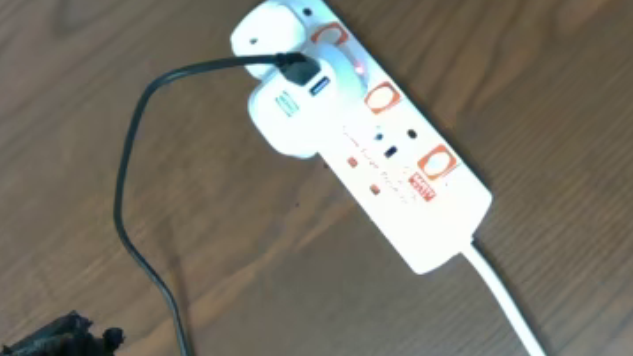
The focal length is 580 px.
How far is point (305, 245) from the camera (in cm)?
38.6
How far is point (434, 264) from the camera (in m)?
0.344
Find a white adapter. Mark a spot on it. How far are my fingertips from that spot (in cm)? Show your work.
Where the fingertips would meet: at (364, 355), depth ~ 9.5 cm
White adapter: at (345, 117), depth ~ 35.5 cm
Ahead = object depth - fingertip depth = 35.5 - 9.5 = 26.0 cm
Right of the fingertips ~ -1.2 cm
Down from the fingertips ~ -5.1 cm
Straight-line distance = sqrt(ahead**2 + right**2 + down**2) = sqrt(26.0**2 + (-1.2)**2 + (-5.1)**2) = 26.5 cm
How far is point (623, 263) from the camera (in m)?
0.342
